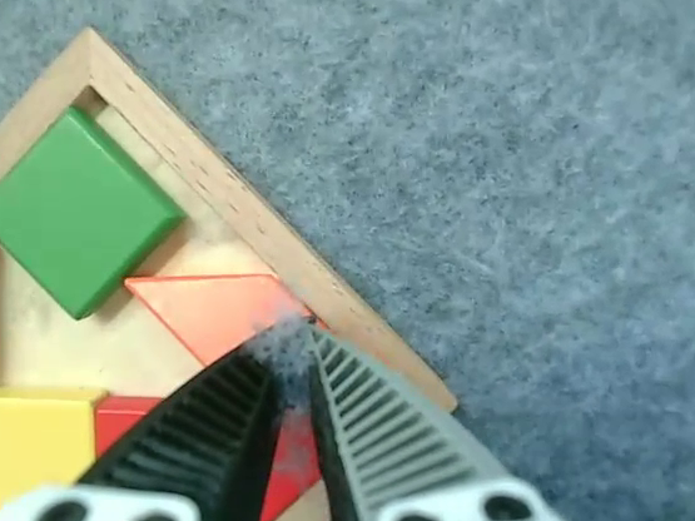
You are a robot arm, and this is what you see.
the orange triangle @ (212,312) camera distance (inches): 5
